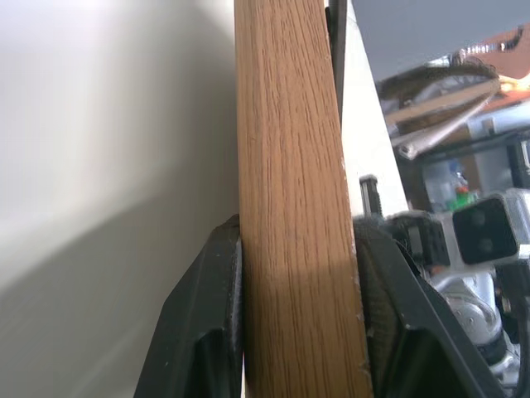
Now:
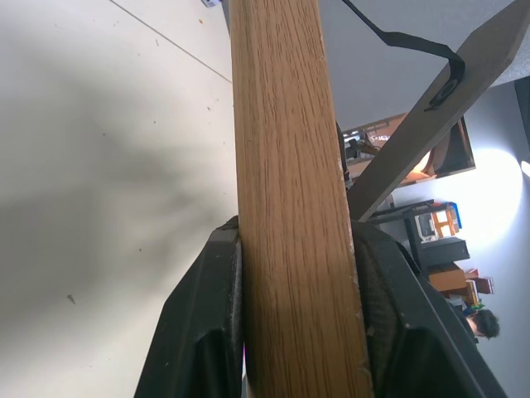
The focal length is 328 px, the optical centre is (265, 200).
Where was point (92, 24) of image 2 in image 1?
out of view
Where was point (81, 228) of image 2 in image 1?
hidden
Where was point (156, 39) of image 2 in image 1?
out of view
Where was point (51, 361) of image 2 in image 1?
hidden
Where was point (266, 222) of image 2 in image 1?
moved
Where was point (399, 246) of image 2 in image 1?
on the gripper
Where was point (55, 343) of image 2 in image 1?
hidden
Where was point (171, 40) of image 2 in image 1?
out of view
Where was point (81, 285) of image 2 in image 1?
hidden
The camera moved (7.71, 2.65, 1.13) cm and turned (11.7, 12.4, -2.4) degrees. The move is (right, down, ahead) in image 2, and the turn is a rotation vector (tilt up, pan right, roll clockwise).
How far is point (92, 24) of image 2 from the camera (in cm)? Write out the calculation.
Same point in image 1: out of view, so can't triangulate
Estimated depth ≈ 24.6 cm
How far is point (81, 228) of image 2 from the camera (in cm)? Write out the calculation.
Same point in image 1: hidden, so can't triangulate
Estimated depth ≈ 19.1 cm
